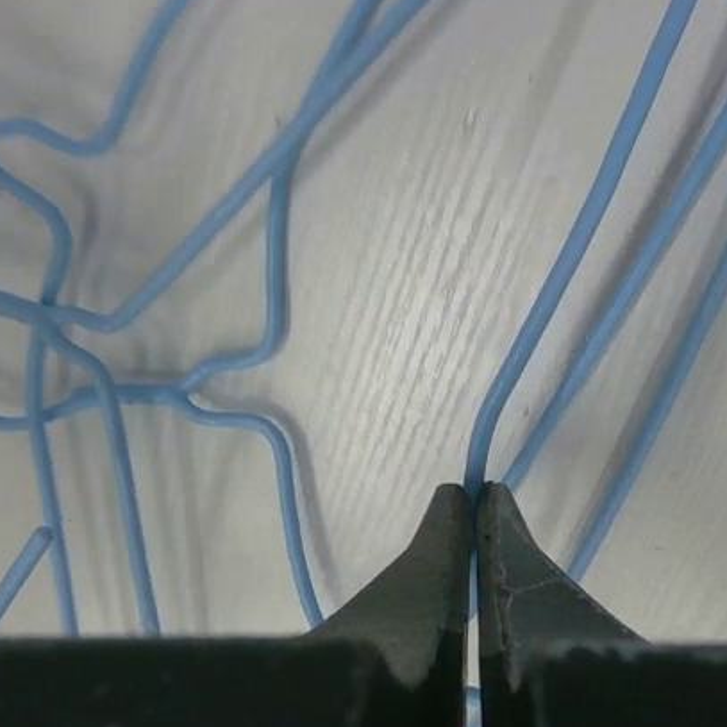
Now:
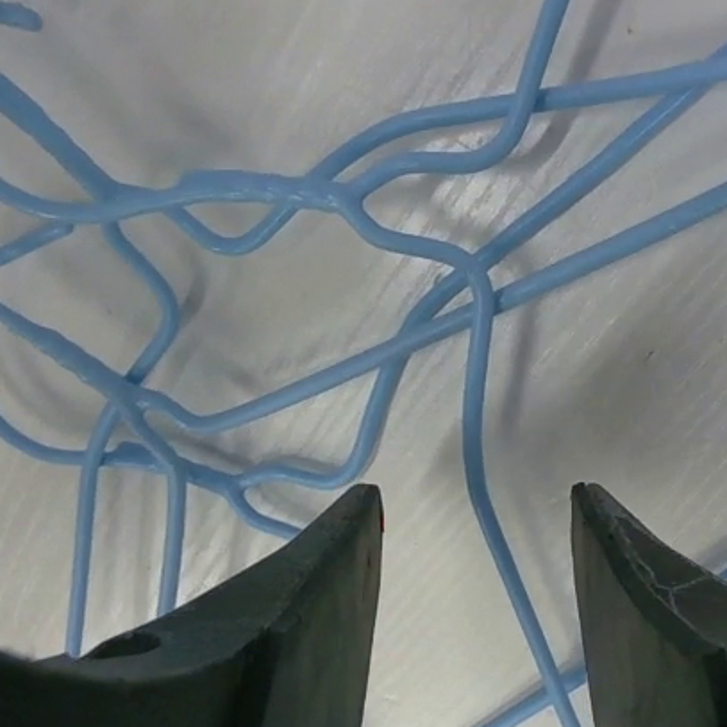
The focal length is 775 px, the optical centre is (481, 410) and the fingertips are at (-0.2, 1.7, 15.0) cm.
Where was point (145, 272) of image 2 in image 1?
[34, 203]
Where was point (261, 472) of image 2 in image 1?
[196, 371]
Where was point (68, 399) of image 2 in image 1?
[7, 367]
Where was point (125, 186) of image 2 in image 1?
out of view
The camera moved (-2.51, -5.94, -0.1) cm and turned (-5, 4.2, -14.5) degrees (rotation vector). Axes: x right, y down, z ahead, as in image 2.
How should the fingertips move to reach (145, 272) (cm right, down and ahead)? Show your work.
In image 1: (34, 203)
Lens distortion: small
Without the rotation = (34, 203) rotated by (5, -4.2, 14.5) degrees = (20, -5)
Disparity in y = -5 − 272 = -277 px
Pixels from centre = -5 − 410 = -415 px
Depth = (focal length × move down − pixels from centre × move ahead) / disparity = (775 × (-5.94) − (-415) × (-0.1)) / (-277) = (-4603.5 − 41.5) / (-277) = -4645 / (-277) = 16.8 cm
Right of the camera = (x − centre x) × depth / focal length = (145 − 481) × 16.8 / 775 = -7.3 cm
Down from the camera = (y − centre y) × depth / focal length = (272 − 410) × 16.8 / 775 = -3.0 cm
Offset = (right, down, depth) − fingertips = (-7.3, -3.0, 16.8) − (-0.2, 1.7, 15.0) = (-7.1, -4.7, 1.8) cm
Is that point where the fingertips would close? no
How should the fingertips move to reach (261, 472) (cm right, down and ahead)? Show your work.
In image 1: (196, 371)
Lens distortion: small
Without the rotation = (196, 371) rotated by (5, -4.2, 14.5) degrees = (155, 220)
Disparity in y = 220 − 472 = -252 px
Pixels from centre = 220 − 410 = -190 px
Depth = (focal length × move down − pixels from centre × move ahead) / disparity = (775 × (-5.94) − (-190) × (-0.1)) / (-252) = (-4603.5 − 19) / (-252) = -4622.5 / (-252) = 18.3 cm
Right of the camera = (x − centre x) × depth / focal length = (261 − 481) × 18.3 / 775 = -5.2 cm
Down from the camera = (y − centre y) × depth / focal length = (472 − 410) × 18.3 / 775 = 1.5 cm
Offset = (right, down, depth) − fingertips = (-5.2, 1.5, 18.3) − (-0.2, 1.7, 15.0) = (-5.0, -0.2, 3.3) cm
Is that point where the fingertips would close? no
